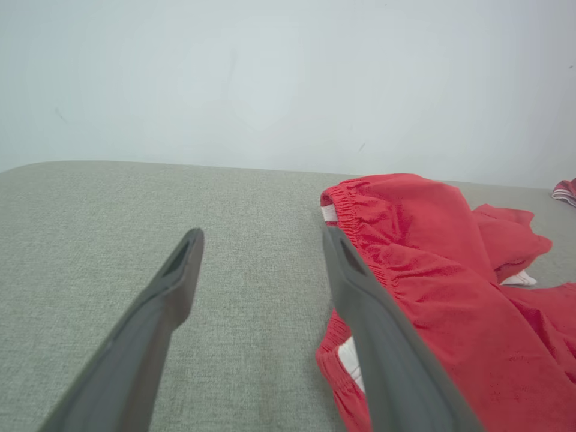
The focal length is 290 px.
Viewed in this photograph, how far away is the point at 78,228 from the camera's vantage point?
0.847 ft

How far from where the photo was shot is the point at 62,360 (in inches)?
6.21

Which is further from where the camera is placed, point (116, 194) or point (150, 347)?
point (116, 194)

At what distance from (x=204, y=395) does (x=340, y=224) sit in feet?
0.562

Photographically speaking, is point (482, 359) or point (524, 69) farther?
point (524, 69)

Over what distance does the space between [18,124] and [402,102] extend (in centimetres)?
75.0

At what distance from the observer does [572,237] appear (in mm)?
381

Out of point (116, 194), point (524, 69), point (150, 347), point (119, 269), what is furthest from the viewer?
point (524, 69)

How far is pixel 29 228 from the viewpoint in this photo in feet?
0.827

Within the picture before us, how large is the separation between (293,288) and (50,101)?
0.587 meters

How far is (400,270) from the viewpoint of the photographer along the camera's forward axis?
0.211m

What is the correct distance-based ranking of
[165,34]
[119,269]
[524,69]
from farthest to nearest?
[524,69] → [165,34] → [119,269]

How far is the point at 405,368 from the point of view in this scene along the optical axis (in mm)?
63

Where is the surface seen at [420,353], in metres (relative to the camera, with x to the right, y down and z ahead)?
(0.029, 0.031, 0.065)

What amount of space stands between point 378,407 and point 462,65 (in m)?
0.686

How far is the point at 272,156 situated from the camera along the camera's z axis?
0.616 metres

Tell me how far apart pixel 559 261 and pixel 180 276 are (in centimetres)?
40.9

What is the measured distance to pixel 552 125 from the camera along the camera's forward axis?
668mm

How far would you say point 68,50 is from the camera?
466mm

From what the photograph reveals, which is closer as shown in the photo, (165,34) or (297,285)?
(297,285)

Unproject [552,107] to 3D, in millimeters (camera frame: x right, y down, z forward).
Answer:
(560, -231, 647)

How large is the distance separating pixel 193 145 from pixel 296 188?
0.303 meters

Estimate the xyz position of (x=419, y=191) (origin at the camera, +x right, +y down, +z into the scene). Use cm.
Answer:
(12.0, -2.3, 27.9)
